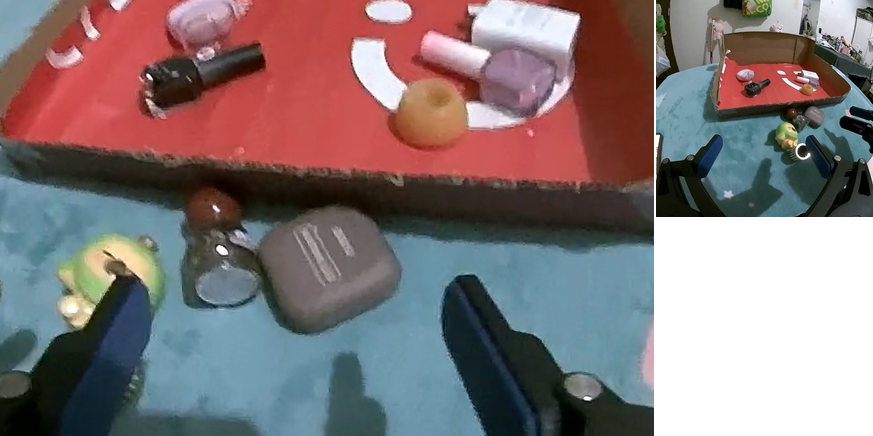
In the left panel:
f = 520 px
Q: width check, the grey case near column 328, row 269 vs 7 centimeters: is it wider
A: no
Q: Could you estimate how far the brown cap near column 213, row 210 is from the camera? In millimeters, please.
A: 222 millimeters
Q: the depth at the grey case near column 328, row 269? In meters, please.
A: 0.194 meters
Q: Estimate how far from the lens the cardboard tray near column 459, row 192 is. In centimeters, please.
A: 18.7 centimeters
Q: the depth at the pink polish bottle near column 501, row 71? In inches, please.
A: 10.0 inches
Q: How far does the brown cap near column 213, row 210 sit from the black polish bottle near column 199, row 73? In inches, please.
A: 4.5 inches
